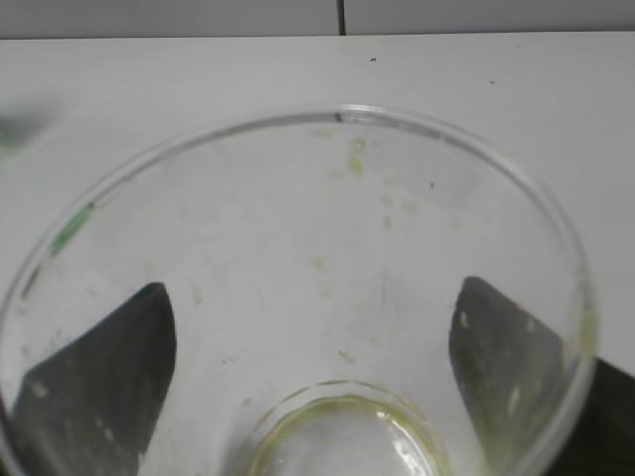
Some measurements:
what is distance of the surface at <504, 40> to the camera 0.302 m
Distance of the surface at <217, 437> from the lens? 0.138 m
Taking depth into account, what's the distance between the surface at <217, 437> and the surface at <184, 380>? 0.023 m
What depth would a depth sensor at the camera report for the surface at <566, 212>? 0.188 m
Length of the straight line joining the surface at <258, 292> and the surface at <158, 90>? 0.187 m
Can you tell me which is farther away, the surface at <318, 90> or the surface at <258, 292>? The surface at <318, 90>
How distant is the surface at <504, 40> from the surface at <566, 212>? 0.159 m
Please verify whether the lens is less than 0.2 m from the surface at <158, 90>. No
